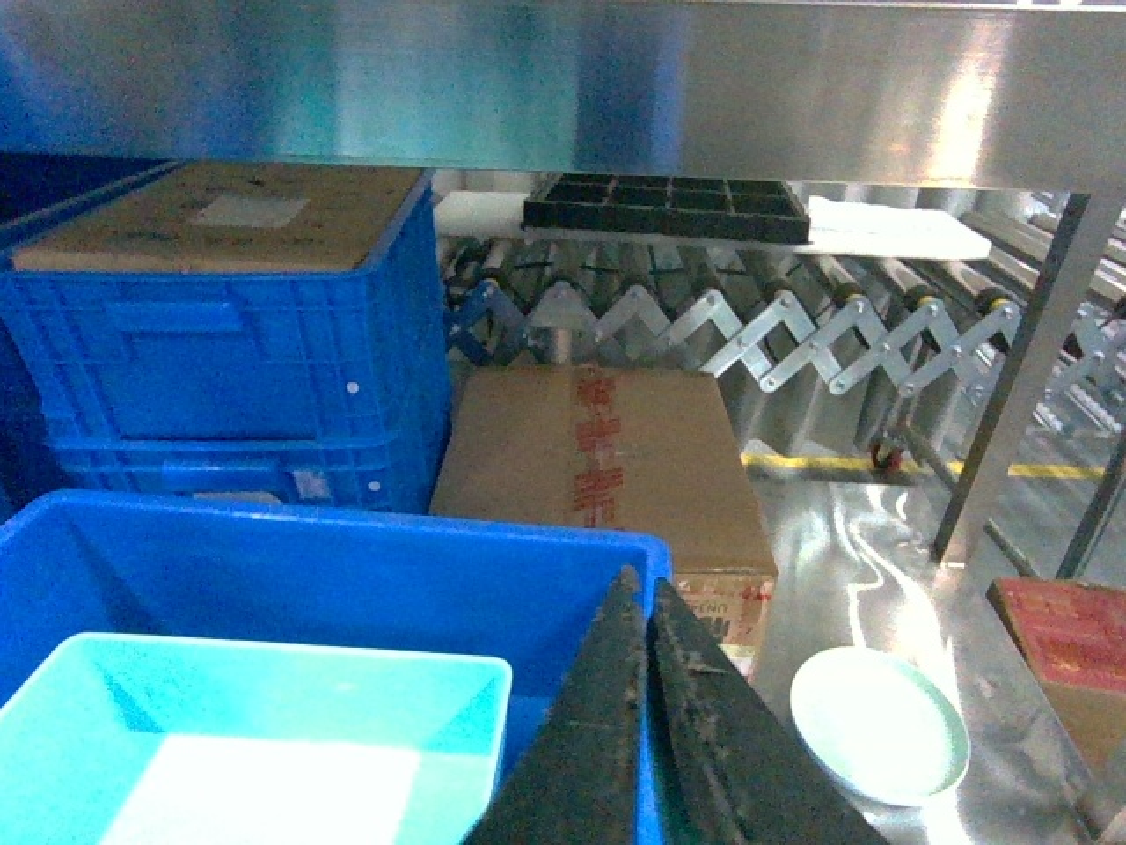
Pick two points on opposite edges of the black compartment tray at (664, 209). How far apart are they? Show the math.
Physical size ~ 46.5 cm
Edges: (526, 202), (809, 217)
Apparent size = sqrt((809 - 526)**2 + (217 - 202)**2) = 283 px
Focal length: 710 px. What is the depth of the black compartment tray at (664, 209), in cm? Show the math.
Distance from the camera = focal length * physical size / apparent size = 710 * 46.5 / 283 = 116.7 cm
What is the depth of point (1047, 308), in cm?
79.8
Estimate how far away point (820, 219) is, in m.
1.26
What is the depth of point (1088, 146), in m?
0.35
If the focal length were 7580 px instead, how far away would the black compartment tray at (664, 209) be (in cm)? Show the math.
Distance from the camera = focal length * physical size / apparent size = 7580 * 46.5 / 283 = 1245.5 cm
